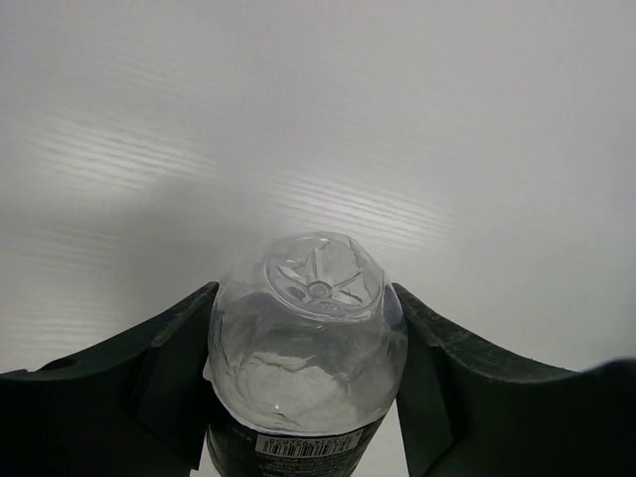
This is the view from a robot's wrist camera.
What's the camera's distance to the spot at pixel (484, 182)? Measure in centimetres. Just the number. 30.3
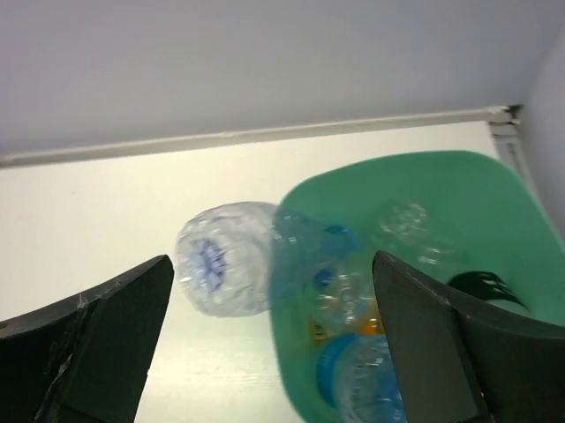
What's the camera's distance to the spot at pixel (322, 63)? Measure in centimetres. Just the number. 56.6
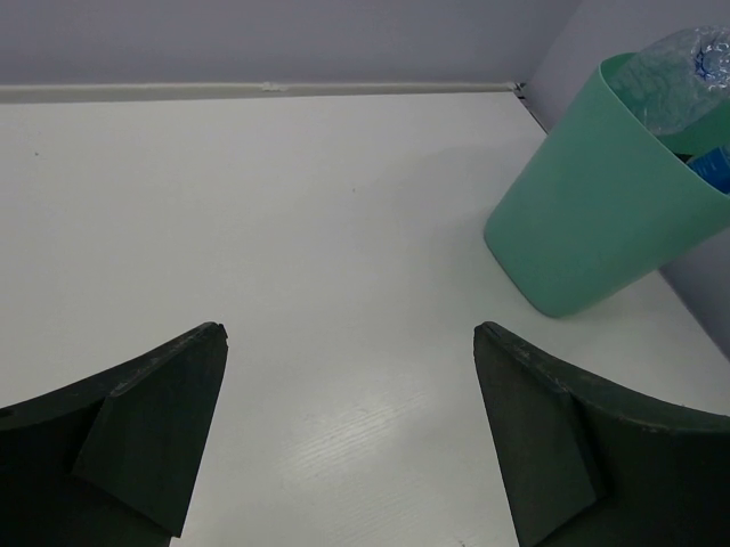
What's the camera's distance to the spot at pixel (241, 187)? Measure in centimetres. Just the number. 55.1
